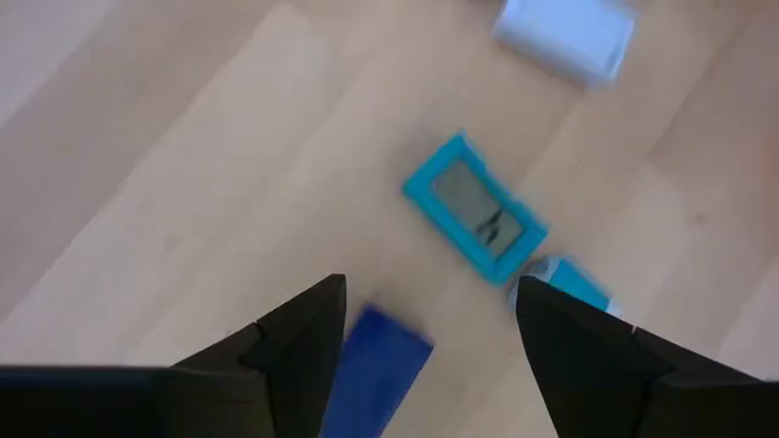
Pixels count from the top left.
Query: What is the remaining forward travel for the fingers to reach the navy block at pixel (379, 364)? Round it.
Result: The navy block at pixel (379, 364) is 4 centimetres ahead.
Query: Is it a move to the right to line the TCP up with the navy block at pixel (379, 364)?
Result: No
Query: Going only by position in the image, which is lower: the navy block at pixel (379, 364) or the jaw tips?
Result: In the image, the navy block at pixel (379, 364) appears lower than the jaw tips.
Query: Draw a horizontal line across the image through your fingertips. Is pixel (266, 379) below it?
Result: Yes.
